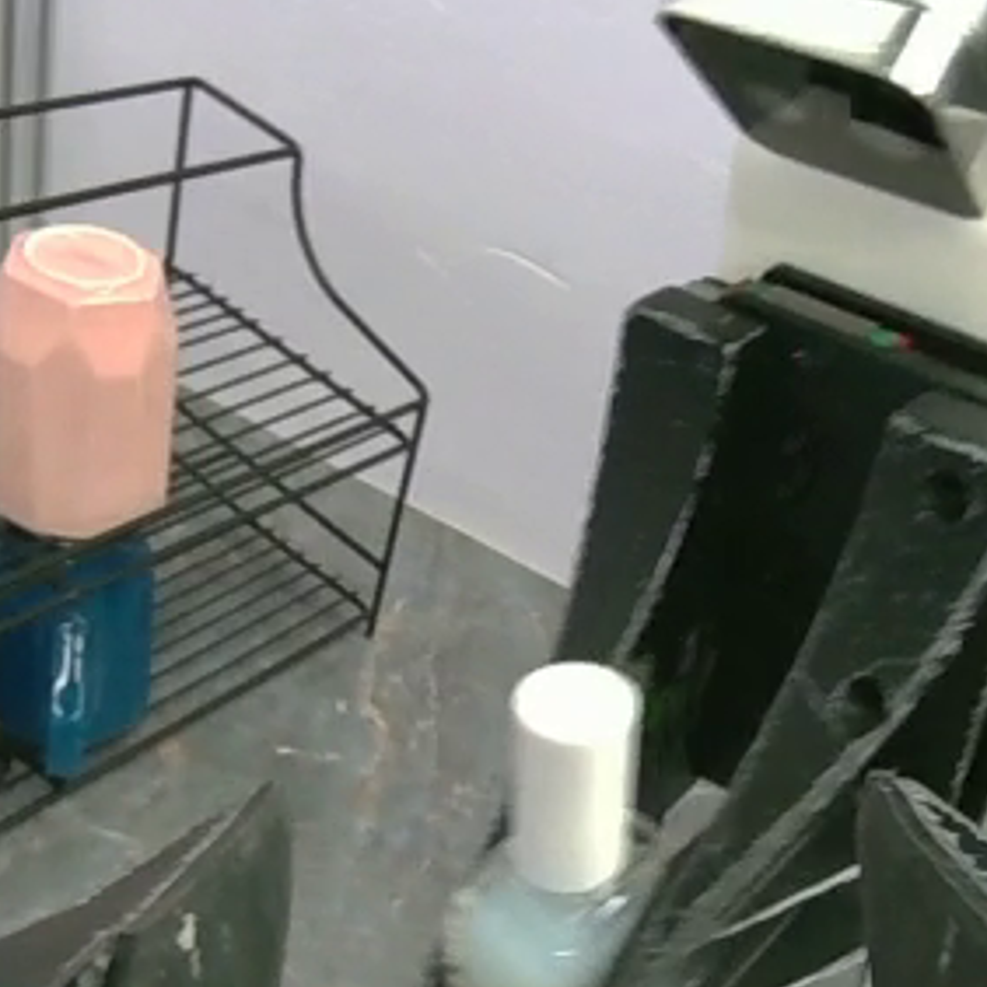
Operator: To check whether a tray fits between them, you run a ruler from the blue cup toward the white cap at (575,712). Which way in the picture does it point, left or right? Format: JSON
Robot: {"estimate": "right"}
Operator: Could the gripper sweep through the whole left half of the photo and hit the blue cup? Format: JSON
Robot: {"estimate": "yes"}
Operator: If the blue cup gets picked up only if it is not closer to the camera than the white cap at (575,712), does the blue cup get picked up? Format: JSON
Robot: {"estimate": "yes"}
